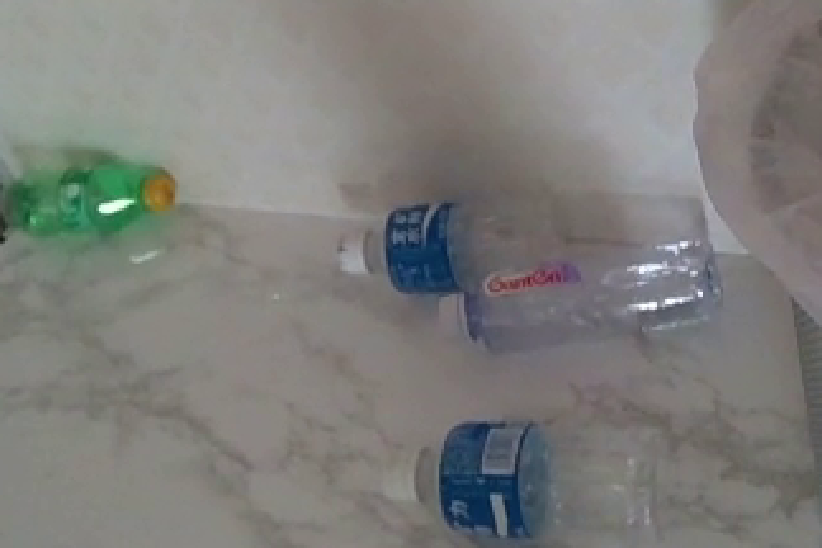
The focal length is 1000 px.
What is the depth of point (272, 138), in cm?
79.7
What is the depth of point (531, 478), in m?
0.548
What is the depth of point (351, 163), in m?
0.783
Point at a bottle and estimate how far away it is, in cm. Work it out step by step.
Position in the image: (97, 199)
Edge pixels: (92, 166), (92, 234)
Size in pixels = 234 - 166 = 68 px
True size ≈ 6.1 cm
Depth = focal length × true size / size in pixels = 1000 × 6.1 / 68 = 89.7 cm
